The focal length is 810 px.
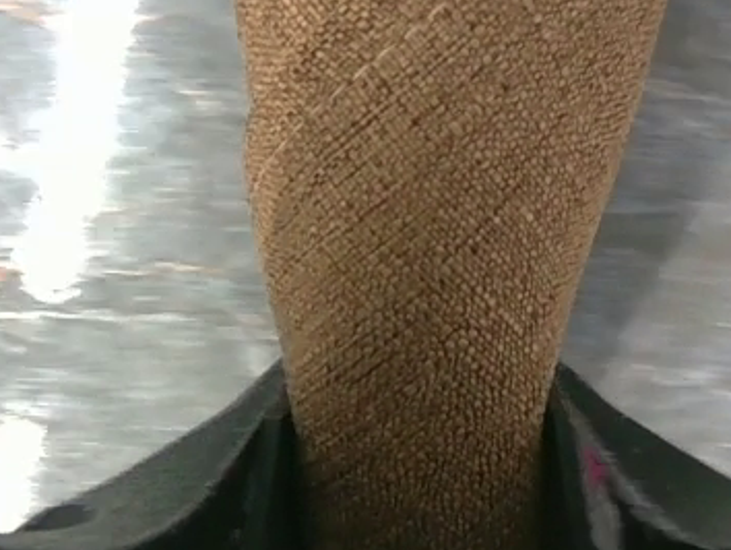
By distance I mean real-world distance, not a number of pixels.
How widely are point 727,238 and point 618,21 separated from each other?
63 millimetres

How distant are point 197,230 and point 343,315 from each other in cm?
5.4

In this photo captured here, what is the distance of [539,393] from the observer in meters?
0.111

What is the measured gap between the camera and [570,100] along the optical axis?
0.303 feet

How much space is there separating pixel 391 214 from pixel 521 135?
0.018 metres

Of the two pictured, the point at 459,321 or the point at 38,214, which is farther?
the point at 38,214

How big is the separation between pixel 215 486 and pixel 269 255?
0.108ft

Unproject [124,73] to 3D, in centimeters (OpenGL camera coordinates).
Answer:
(-4.0, 3.3, -13.6)

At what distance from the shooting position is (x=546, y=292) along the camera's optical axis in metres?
0.103

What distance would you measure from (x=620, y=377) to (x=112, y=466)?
10.4 centimetres

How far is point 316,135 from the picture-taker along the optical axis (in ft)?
0.316

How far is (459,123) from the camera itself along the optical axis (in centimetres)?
9.1

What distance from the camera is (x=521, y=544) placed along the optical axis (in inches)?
4.53

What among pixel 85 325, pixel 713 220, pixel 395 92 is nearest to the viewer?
pixel 395 92

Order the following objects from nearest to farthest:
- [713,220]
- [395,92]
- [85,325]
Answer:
1. [395,92]
2. [713,220]
3. [85,325]

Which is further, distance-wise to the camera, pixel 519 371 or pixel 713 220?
pixel 713 220

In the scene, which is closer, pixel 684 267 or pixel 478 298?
pixel 478 298

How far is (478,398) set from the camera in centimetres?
10.5

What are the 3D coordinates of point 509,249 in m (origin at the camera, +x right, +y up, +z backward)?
(0.018, 0.003, -0.098)

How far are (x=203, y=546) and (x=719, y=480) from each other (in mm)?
53

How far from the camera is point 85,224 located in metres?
0.149

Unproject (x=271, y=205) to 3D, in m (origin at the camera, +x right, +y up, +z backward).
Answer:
(-0.012, 0.009, -0.104)

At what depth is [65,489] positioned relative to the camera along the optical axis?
0.175 m
